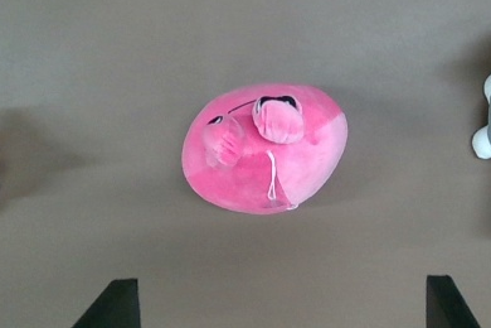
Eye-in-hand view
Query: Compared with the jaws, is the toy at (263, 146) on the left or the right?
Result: Left.
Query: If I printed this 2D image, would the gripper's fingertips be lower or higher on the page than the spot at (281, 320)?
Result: Higher.
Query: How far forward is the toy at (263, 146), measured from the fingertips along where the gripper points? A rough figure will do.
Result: 31 cm.
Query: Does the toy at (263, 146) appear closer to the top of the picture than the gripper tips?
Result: Yes.
